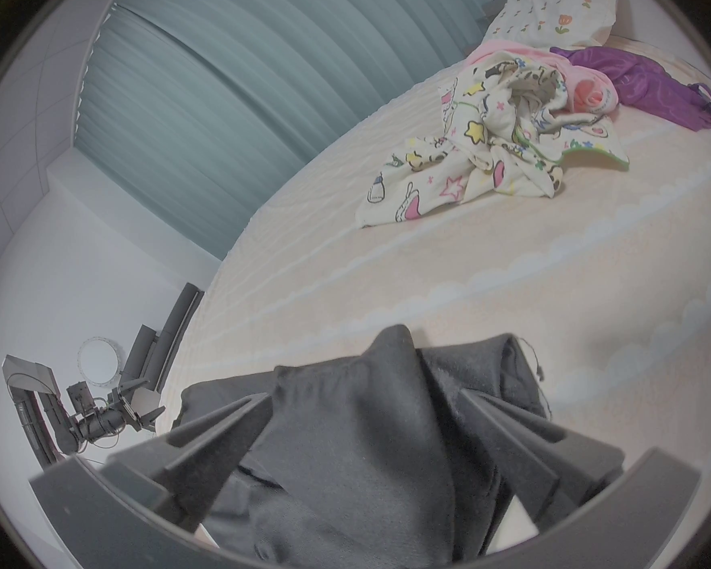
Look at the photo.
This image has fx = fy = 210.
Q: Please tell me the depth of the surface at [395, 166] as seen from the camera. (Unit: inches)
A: About 8.5 in.
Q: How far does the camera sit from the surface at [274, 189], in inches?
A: Around 63.0 in.
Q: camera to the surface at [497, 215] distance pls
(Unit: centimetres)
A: 14.1 cm, roughly.
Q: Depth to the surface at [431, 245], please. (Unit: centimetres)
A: 17.1 cm or so.
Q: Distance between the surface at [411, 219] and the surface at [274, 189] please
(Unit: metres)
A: They're about 1.739 m apart.
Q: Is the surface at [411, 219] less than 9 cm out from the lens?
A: Nope
